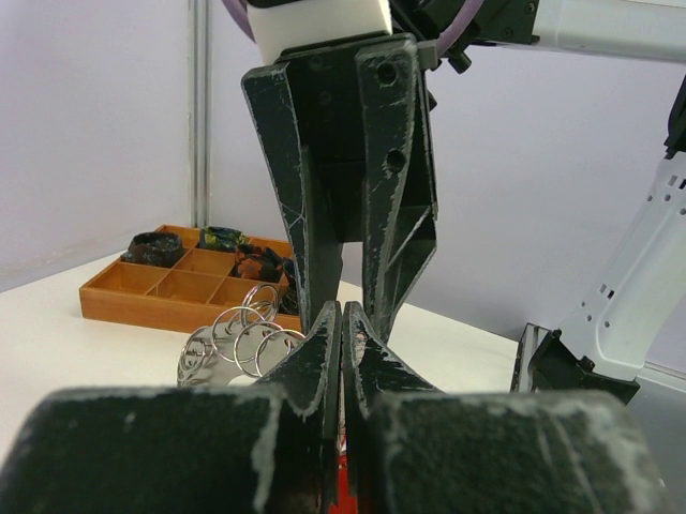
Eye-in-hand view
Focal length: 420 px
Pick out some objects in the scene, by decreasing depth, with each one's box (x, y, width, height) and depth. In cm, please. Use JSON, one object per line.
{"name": "dark crumpled cloth", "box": [198, 226, 51, 27], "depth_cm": 70.9}
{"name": "wooden compartment tray", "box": [79, 225, 222, 108], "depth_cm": 64.4}
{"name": "dark crumpled cloth", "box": [230, 244, 53, 39], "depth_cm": 64.4}
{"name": "dark crumpled cloth", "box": [121, 231, 63, 37], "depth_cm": 63.8}

